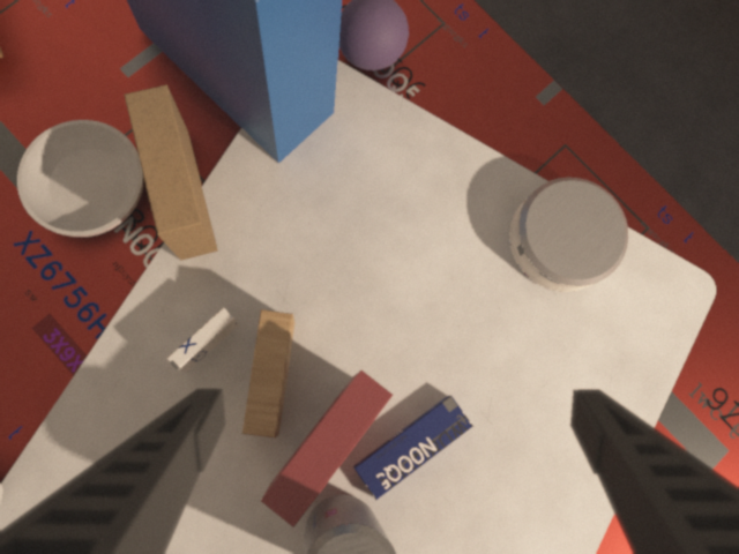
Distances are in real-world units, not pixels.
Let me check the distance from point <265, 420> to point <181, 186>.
Roughly 164 millimeters.
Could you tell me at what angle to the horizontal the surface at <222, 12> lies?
Roughly 90 deg.
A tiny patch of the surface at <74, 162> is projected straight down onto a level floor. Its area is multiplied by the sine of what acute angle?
Roughly 90 deg.
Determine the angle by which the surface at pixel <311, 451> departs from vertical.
Roughly 90 deg.
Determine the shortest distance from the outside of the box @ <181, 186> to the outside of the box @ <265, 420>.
Roughly 64 millimeters.
